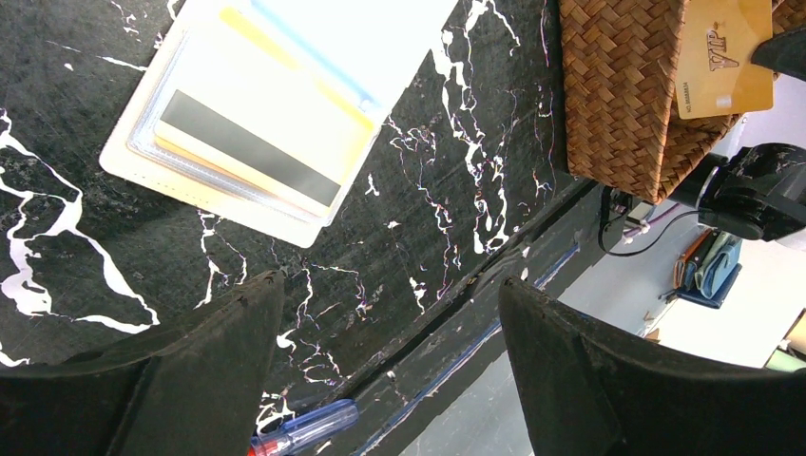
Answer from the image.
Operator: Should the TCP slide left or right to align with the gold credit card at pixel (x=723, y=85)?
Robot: Right
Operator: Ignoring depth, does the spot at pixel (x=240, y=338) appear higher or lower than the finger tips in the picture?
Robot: Lower
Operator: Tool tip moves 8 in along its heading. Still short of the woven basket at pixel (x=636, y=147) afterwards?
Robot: Nope
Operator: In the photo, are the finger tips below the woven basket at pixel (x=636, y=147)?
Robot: Yep
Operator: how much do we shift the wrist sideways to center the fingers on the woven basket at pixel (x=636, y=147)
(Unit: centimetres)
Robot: 17.6 cm to the right
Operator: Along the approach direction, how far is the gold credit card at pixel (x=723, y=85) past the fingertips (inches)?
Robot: 6.9 in
